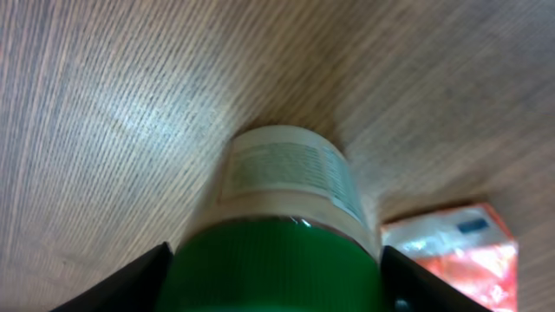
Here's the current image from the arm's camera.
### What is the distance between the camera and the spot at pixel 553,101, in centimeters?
I'd estimate 11.3 centimeters.

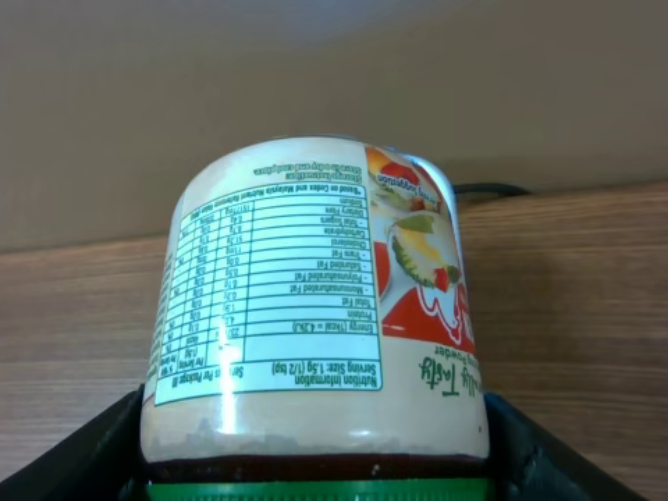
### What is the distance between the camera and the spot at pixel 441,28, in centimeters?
I'd estimate 19.5 centimeters.

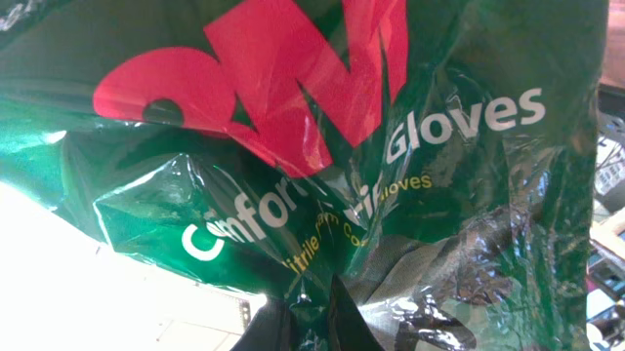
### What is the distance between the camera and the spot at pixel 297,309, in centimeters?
I'd estimate 7.0 centimeters.

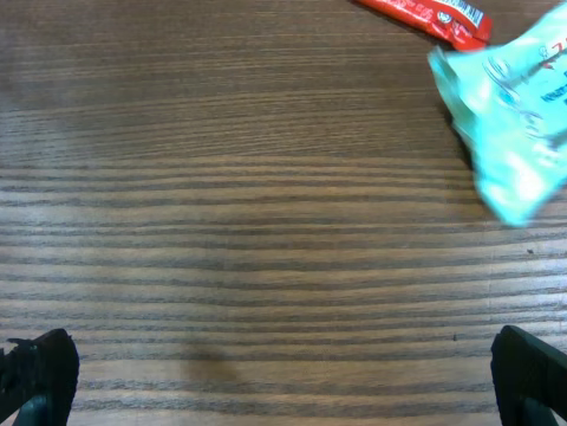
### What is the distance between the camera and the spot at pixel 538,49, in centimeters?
I'd estimate 18.0 centimeters.

